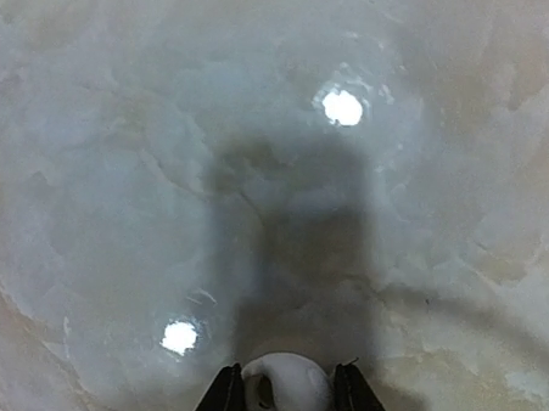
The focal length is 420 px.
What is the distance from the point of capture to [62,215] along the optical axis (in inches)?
4.02

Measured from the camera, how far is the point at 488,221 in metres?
0.09

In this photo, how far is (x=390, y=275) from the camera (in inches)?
3.75

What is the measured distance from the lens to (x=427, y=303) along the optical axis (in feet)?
0.31

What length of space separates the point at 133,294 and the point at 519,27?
0.12m

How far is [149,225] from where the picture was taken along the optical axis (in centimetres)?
10.0

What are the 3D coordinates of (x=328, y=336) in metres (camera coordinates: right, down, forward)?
(0.013, 0.032, 0.098)

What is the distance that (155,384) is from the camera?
0.10 meters

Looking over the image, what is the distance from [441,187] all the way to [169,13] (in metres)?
0.08

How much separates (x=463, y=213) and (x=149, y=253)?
0.253 ft

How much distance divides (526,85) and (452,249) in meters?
0.04

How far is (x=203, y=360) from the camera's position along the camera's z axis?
0.335 feet

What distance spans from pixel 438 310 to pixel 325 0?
8.0 centimetres

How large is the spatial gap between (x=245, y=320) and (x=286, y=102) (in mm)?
53

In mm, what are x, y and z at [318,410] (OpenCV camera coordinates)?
(10, 50, 93)

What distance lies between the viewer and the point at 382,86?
0.09 meters

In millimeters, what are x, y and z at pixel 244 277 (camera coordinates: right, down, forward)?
(-7, 17, 99)

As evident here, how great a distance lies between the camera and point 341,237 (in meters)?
0.10
